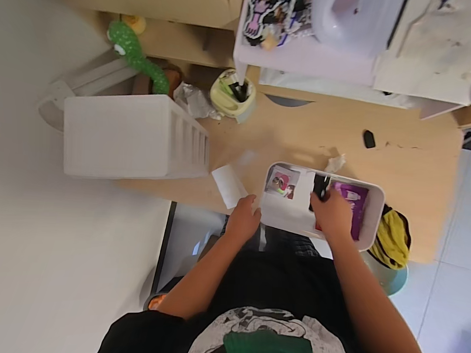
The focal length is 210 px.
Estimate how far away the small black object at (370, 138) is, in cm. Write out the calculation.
Edges: (367, 129), (370, 148)
Actual span ≈ 5.5 cm
Span in the image = sqrt((370 - 367)^2 + (148 - 129)^2) = 19 px
Distance from the camera = focal length * actual span / span in the image = 210 * 5.5 / 19 = 60.8 cm
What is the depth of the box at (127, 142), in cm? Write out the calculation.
Edges: (63, 137), (208, 137)
Actual span ≈ 35.5 cm
Span in the image = 208 - 63 = 145 px
Distance from the camera = focal length * actual span / span in the image = 210 * 35.5 / 145 = 51.4 cm
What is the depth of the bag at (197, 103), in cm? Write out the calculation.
Edges: (179, 84), (220, 120)
Actual span ≈ 15.5 cm
Span in the image = sqrt((220 - 179)^2 + (120 - 84)^2) = 55 px
Distance from the camera = focal length * actual span / span in the image = 210 * 15.5 / 55 = 59.2 cm
